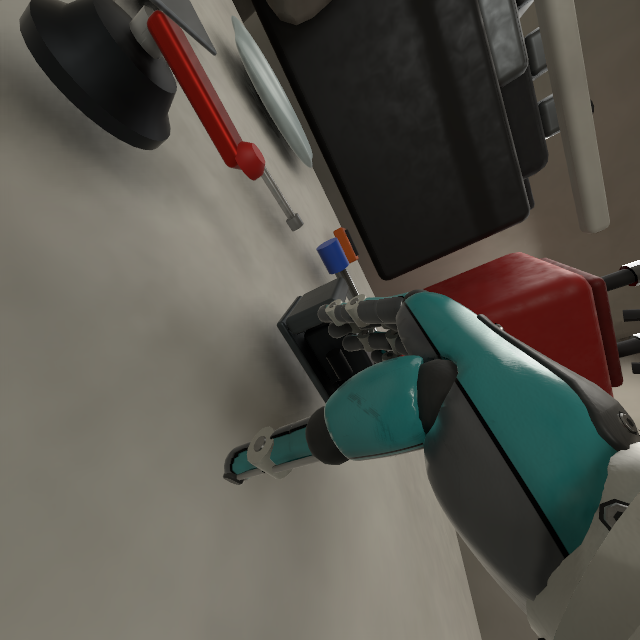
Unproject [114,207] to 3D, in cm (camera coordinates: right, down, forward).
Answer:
(-13.0, -7.1, 16.8)

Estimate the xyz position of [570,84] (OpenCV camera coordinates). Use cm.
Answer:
(66.1, -62.2, 70.3)

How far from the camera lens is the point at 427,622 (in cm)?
34.5

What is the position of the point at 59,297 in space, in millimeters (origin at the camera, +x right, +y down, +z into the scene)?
(-122, -11, 125)

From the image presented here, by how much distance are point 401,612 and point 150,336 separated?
393 millimetres

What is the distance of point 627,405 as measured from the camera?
192.5 centimetres

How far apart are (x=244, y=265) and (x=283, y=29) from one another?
136.7 centimetres

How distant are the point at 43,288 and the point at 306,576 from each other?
9.56 inches

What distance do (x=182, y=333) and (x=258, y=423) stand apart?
0.295ft

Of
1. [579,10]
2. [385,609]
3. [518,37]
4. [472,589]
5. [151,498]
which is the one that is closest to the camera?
[151,498]

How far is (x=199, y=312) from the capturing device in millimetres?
198

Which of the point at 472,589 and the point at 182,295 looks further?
the point at 472,589

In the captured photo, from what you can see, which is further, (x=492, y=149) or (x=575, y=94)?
(x=492, y=149)

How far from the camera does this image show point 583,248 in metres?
2.169

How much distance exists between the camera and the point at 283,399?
0.251m

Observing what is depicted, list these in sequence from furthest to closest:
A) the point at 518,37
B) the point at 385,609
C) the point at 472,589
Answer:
1. the point at 472,589
2. the point at 518,37
3. the point at 385,609

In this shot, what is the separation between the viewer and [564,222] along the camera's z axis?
83.44 inches

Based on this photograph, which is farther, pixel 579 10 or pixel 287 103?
pixel 579 10

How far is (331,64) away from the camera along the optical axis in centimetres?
109.0

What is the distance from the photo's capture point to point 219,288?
22.9 centimetres

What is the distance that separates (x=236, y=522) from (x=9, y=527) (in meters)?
0.104

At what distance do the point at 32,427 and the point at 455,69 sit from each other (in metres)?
1.509

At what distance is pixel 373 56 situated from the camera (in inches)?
41.58
